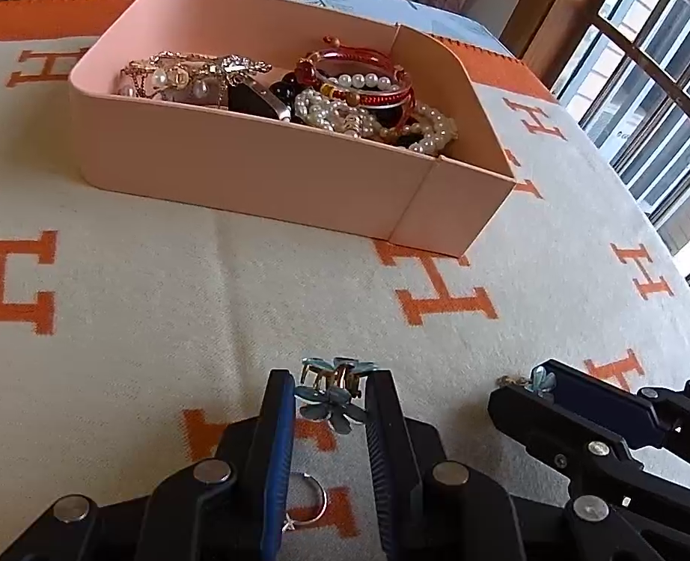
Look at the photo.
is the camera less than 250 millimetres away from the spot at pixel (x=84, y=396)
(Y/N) Y
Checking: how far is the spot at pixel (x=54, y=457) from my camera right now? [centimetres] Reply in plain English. The range from the camera to the spot at pixel (x=54, y=457) is 10.6 centimetres.
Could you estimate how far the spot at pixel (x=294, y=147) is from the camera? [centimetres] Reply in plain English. In this image, the depth of the spot at pixel (x=294, y=147) is roughly 15.5 centimetres.
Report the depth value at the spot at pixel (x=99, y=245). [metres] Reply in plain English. The z-distance from the camera to the spot at pixel (x=99, y=245) is 0.151 metres.
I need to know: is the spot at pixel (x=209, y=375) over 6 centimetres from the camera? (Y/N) Y
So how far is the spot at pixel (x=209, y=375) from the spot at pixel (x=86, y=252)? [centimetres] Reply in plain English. The spot at pixel (x=209, y=375) and the spot at pixel (x=86, y=252) are 6.5 centimetres apart.
